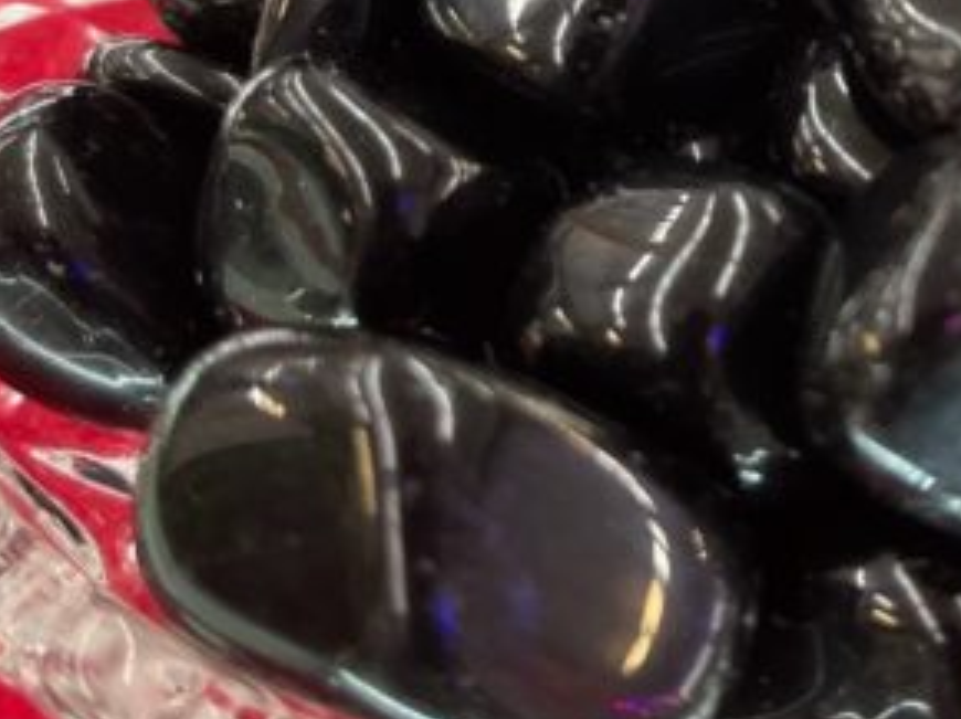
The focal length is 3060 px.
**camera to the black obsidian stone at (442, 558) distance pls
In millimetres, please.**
159 mm

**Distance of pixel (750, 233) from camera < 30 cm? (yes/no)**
yes

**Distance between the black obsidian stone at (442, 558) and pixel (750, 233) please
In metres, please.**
0.026 m

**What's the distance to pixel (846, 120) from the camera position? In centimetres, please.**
18.3 cm

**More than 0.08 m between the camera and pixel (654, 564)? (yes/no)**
yes

